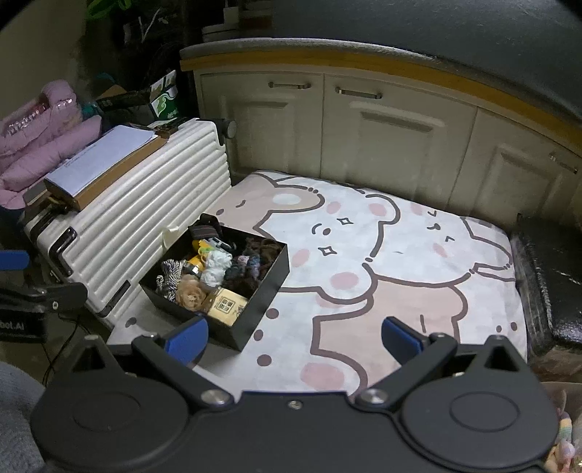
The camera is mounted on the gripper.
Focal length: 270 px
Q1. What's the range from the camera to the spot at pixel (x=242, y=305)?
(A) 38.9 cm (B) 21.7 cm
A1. A

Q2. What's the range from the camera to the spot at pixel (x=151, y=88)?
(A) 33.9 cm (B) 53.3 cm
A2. B

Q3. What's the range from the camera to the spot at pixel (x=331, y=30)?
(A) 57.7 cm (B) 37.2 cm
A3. B

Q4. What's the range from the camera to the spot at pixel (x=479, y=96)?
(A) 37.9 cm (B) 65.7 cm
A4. A

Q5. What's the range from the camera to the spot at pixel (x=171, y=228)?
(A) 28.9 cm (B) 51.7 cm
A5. B

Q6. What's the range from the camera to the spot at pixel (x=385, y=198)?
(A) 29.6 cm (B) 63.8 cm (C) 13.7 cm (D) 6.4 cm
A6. B

